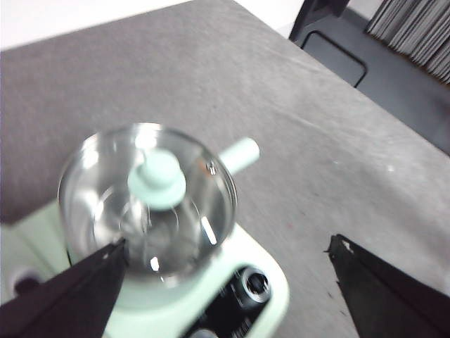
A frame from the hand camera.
what's the forward distance to the lid seen at (144,183) from the fingertips along the approach axis
Answer:
14.0cm
how far left-right is the lid seen at (144,183) relative to the hand
Answer:
7.3cm left
